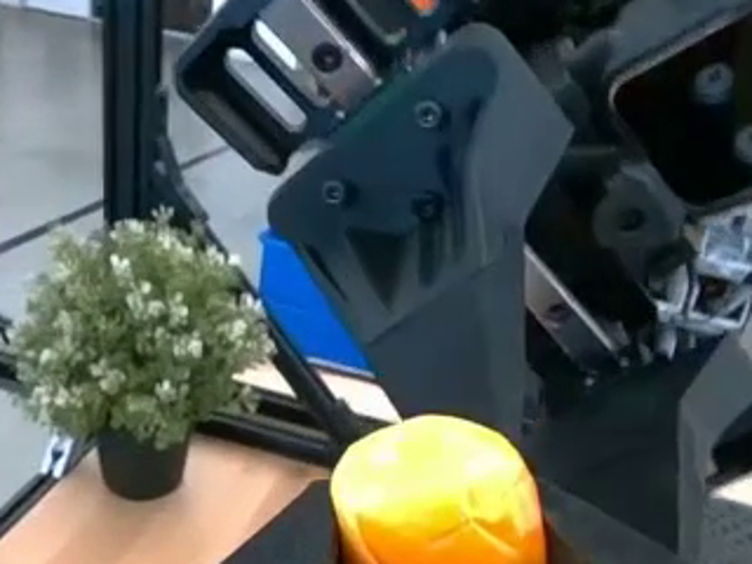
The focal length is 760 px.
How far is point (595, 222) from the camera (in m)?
0.180
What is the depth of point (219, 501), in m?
0.627
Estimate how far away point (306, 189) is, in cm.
15.3
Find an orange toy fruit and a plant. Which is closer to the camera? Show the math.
Orange toy fruit: at (433, 482), depth ≈ 8.9 cm
Plant: at (142, 330), depth ≈ 50.4 cm
Depths: 8.9 < 50.4
Closer to the camera: orange toy fruit
